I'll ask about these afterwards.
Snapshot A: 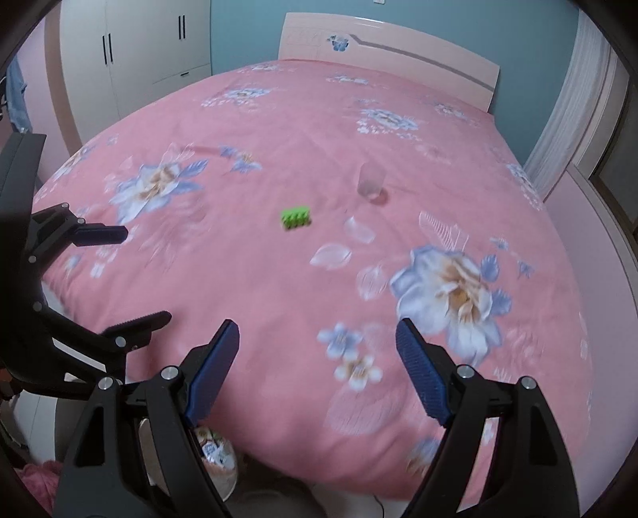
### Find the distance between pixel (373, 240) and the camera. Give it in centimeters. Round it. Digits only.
36

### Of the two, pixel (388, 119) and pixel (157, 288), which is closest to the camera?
pixel (157, 288)

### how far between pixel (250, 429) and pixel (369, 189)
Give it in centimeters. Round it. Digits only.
42

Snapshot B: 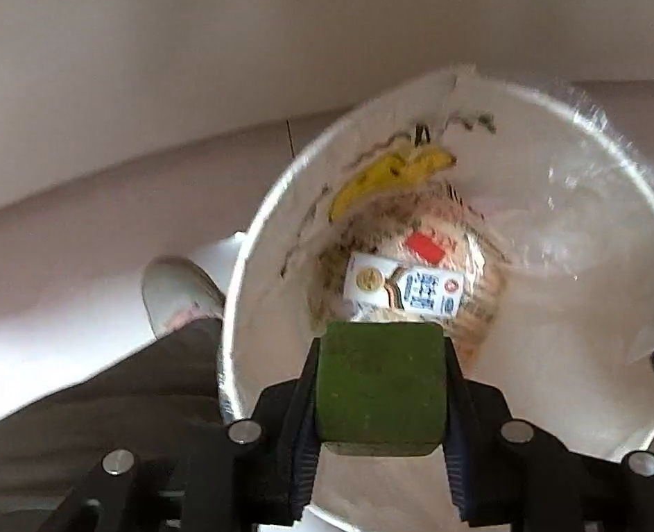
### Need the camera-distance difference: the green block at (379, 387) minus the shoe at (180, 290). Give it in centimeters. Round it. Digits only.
-34

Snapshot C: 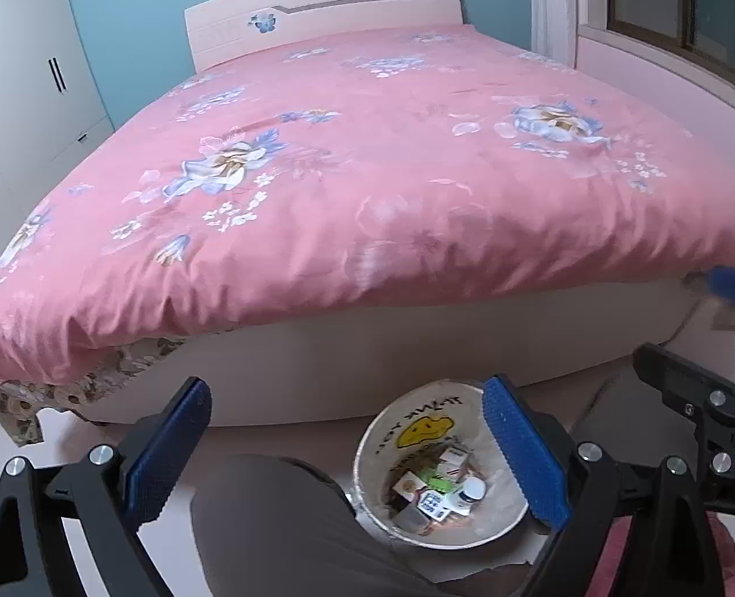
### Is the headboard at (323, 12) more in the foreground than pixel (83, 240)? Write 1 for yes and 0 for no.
0

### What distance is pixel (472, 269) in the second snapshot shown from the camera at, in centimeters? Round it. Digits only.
44

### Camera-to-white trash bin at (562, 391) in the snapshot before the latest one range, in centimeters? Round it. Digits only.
27

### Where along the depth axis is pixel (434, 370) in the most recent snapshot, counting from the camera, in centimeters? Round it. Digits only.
64

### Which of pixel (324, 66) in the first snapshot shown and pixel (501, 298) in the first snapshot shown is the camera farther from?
pixel (324, 66) in the first snapshot shown

